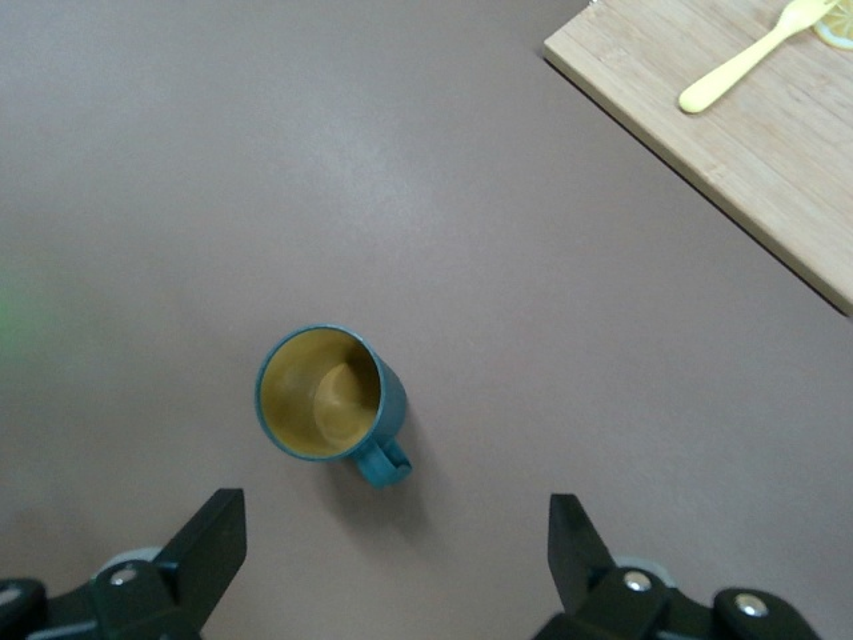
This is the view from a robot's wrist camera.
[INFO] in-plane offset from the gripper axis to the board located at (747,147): right by 0.258 m / up by 0.180 m
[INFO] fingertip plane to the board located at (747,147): 0.254 m
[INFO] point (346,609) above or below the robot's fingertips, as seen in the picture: below
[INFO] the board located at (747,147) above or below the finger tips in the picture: above
